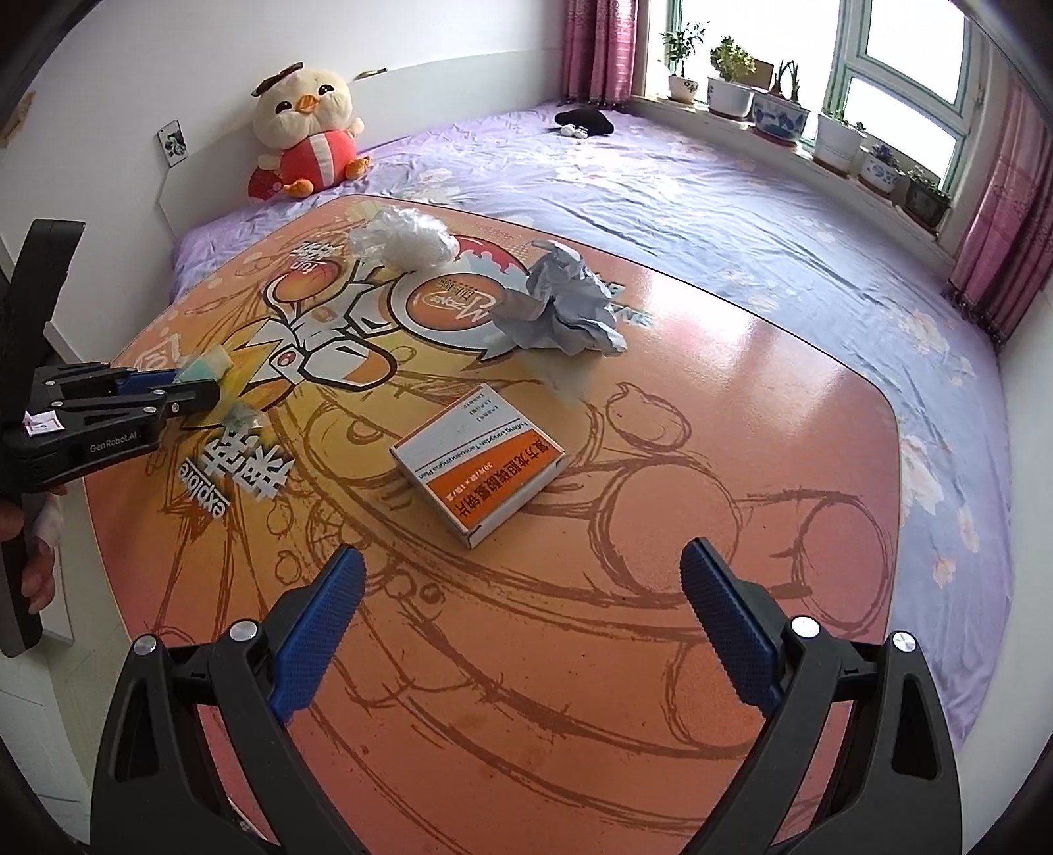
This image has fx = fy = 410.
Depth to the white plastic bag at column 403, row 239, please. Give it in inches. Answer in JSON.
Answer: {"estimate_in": 9.0}
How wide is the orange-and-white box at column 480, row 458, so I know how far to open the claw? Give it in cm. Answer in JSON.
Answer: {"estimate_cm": 5.0}
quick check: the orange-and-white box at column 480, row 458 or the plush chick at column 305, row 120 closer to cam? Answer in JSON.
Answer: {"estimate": "orange-and-white box"}
